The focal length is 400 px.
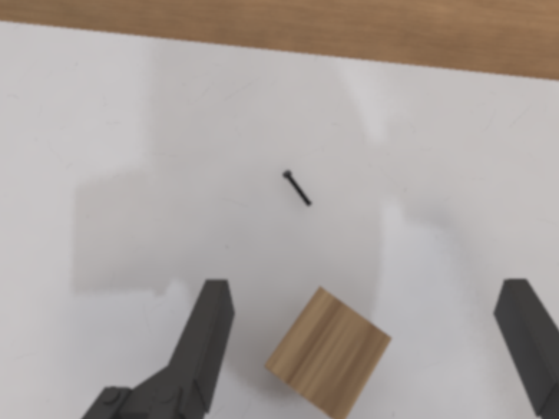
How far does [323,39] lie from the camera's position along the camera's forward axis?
0.62 m

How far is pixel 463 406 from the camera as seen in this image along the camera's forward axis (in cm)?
15.6

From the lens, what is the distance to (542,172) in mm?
201

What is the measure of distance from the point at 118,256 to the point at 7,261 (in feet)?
0.14

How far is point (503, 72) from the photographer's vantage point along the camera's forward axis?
2.124 feet

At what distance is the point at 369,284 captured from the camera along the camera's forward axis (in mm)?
176

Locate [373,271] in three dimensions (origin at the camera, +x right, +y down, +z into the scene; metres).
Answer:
(0.043, 0.029, 0.178)

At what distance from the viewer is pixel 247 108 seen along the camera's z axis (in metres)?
0.21

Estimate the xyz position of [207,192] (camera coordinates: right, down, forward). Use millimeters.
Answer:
(-33, -7, 192)

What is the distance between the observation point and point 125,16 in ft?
2.04

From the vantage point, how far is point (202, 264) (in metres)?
0.18

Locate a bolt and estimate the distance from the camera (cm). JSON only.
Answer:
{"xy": [297, 187], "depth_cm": 19.0}

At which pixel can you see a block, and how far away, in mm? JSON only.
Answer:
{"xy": [328, 355], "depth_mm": 139}
